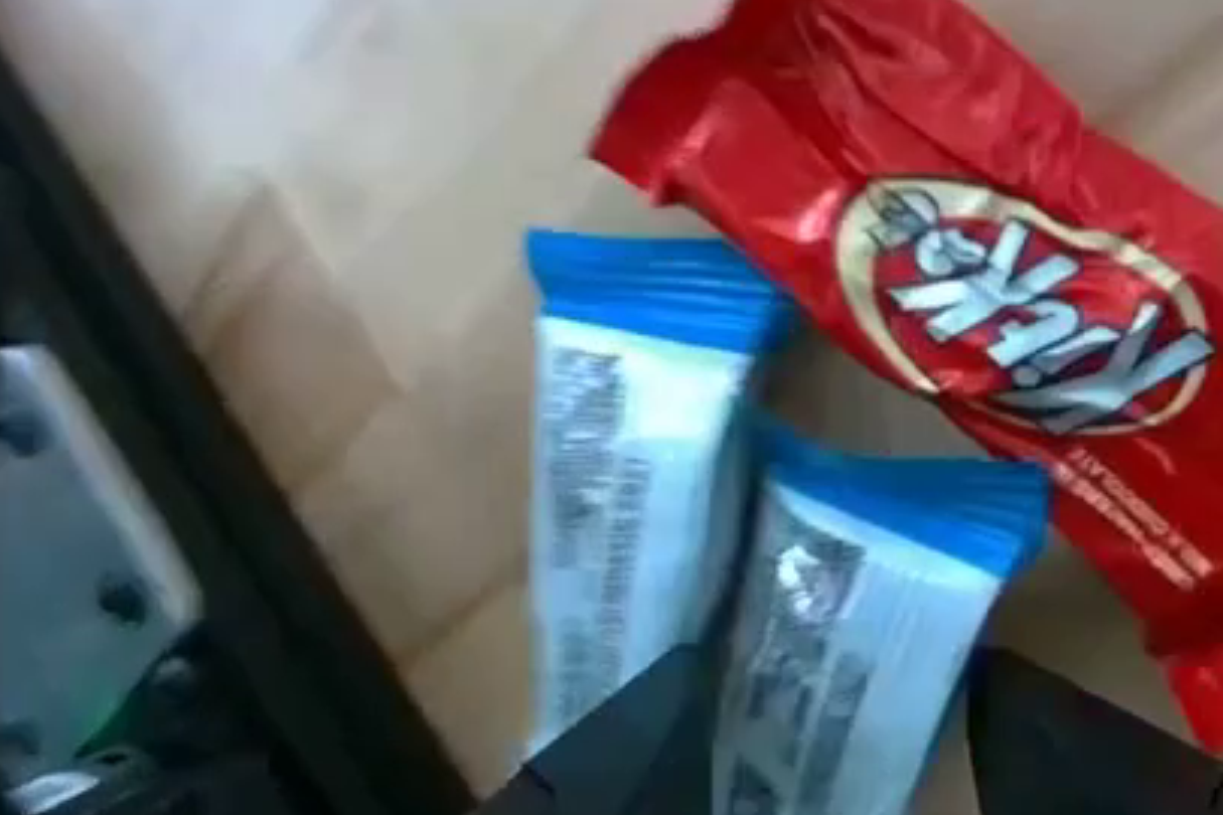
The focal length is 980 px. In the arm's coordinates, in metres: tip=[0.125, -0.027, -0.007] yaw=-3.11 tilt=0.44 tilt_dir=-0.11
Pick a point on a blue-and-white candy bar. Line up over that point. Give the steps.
Blue-and-white candy bar: pixel (844, 647)
Where the gripper would land: (845, 689)
Gap right in the image ≈ 0.002 m
Gap up in the image ≈ 0.008 m
Image right, in the arm's axes = (cos(yaw), sin(yaw)) = (cos(-3.11), sin(-3.11)) = (-1.000, -0.032)
Image up, in the arm's axes = (-sin(yaw), cos(yaw)) = (0.032, -1.000)
Move = gap right × image right + gap up × image up = 0.002 × (-1.000, -0.032) + 0.008 × (0.032, -1.000) = (-0.002, -0.008) m
New position = tip + move = (0.125, -0.027) + (-0.002, -0.008) = (0.123, -0.035) m
Length of the move = √((-0.002)² + (-0.008)²) = 0.008 m
Lined up before moving (within 0.02 m)? 0.008 < 0.02, so yes
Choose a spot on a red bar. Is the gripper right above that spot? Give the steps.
Red bar: pixel (1064, 300)
Where the gripper would land: (845, 689)
Gap right in the image ≈ 0.020 m
Gap up in the image ≈ 0.043 m
Image right, in the arm's axes = (cos(yaw), sin(yaw)) = (cos(-3.11), sin(-3.11)) = (-1.000, -0.032)
Image up, in the arm's axes = (-sin(yaw), cos(yaw)) = (0.032, -1.000)
Move = gap right × image right + gap up × image up = 0.020 × (-1.000, -0.032) + 0.043 × (0.032, -1.000) = (-0.019, -0.044) m
New position = tip + move = (0.125, -0.027) + (-0.019, -0.044) = (0.106, -0.071) m
Length of the move = √((-0.019)² + (-0.044)²) = 0.048 m
Lined up (within 0.02 m)? 0.048 ≥ 0.02, so no
